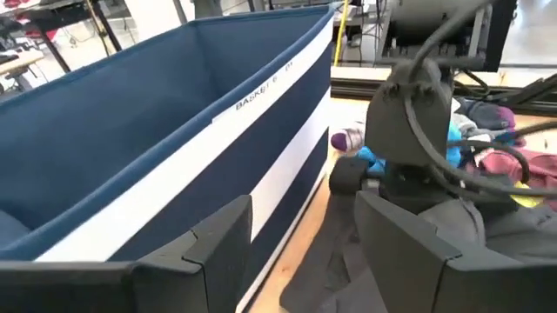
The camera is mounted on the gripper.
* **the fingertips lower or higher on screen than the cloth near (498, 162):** lower
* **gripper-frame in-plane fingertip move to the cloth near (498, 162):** right 294 millimeters and down 82 millimeters
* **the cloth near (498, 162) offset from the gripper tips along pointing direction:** 271 millimeters
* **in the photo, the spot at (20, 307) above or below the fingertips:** below
